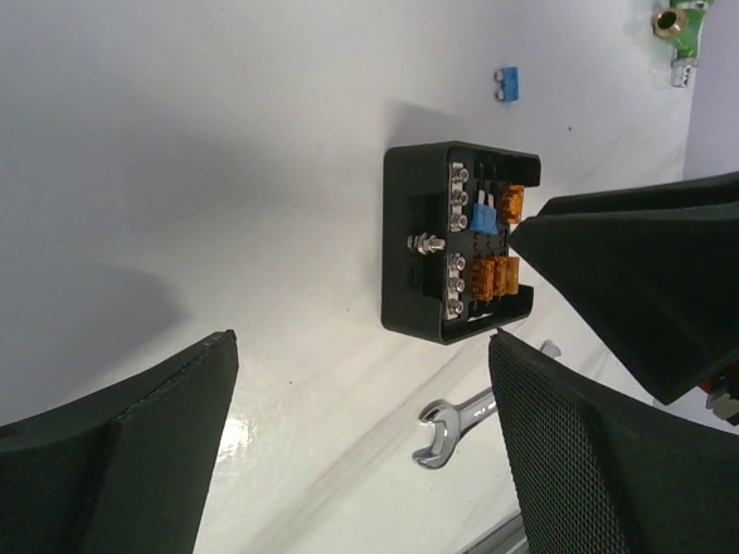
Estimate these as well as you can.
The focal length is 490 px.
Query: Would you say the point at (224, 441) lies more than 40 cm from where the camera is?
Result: No
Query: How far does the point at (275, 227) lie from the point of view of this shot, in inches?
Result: Around 7.0 in.
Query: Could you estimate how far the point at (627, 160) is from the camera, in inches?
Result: Close to 18.0 in.
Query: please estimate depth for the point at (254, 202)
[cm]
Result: Around 17.1 cm.
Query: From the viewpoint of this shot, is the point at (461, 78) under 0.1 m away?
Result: No
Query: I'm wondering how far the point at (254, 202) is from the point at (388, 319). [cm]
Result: Around 8.5 cm, point to point.
